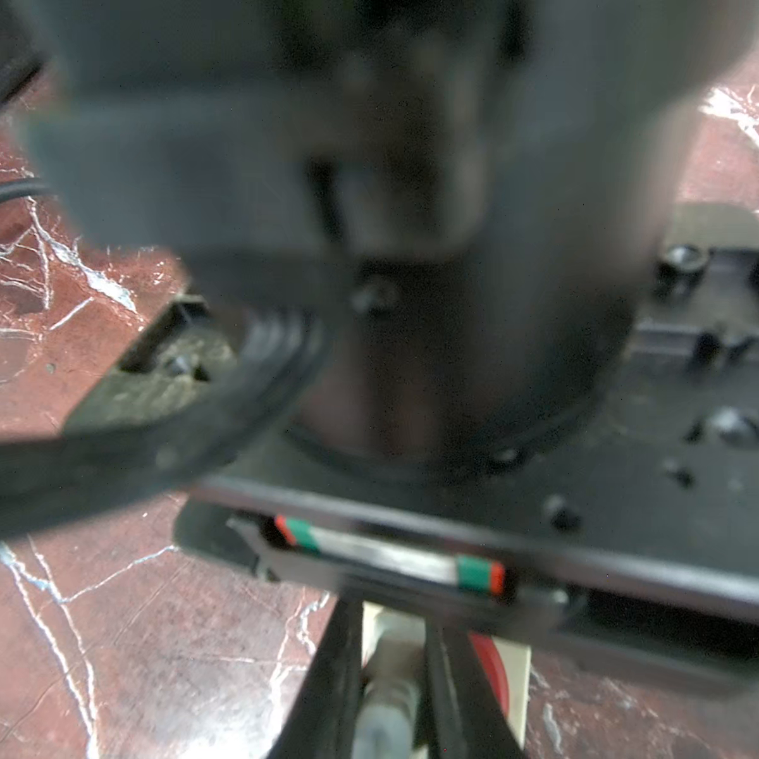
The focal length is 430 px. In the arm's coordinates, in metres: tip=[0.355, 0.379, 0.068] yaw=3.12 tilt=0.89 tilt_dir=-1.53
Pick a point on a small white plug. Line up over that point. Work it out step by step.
Small white plug: pixel (389, 697)
Spot straight below the gripper: (407, 607)
Error right in the picture ≈ 0.001 m
Error up in the picture ≈ -0.009 m
Picture right, in the arm's axes = (cos(yaw), sin(yaw)) = (cos(3.12), sin(3.12)) = (-1.000, 0.022)
Picture up, in the arm's axes = (-sin(yaw), cos(yaw)) = (-0.022, -1.000)
Move = error right × picture right + error up × picture up = 0.001 × (-1.000, 0.022) + (-0.009) × (-0.022, -1.000) = (-0.001, 0.009) m
Goal = tip + move = (0.355, 0.379) + (-0.001, 0.009) = (0.354, 0.388) m
Length of the move = √((-0.001)² + 0.009²) = 0.009 m
Lined up already (within 0.02 m)? 0.009 < 0.02, so yes
